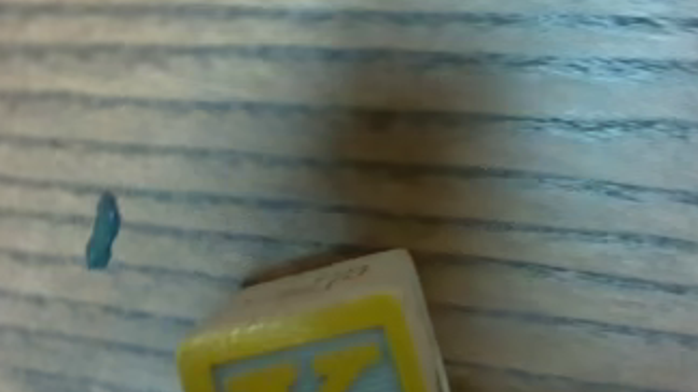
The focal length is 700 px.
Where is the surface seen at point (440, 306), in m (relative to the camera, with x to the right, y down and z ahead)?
(0.015, 0.018, 0.113)

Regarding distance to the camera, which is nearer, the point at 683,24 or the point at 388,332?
the point at 388,332

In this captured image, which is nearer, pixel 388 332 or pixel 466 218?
pixel 388 332

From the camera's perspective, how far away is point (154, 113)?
116mm

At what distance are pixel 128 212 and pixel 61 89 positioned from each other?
0.024 metres

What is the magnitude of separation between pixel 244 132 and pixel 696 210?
0.234 feet

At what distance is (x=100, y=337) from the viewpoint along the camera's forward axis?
0.120 m

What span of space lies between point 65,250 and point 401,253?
0.058m

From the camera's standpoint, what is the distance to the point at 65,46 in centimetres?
11.7

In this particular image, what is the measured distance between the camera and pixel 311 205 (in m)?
0.114

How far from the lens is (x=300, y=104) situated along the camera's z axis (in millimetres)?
113

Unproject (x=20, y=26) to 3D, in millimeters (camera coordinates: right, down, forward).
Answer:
(-57, -29, 118)

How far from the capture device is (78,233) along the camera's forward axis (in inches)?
4.70

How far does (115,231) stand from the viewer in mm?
119

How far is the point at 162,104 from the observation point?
0.116 meters

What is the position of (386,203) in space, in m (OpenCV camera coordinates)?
(0.006, 0.001, 0.113)

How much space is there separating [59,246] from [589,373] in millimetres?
91

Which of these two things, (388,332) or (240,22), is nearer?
(388,332)

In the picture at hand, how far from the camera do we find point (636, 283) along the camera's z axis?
4.30 inches
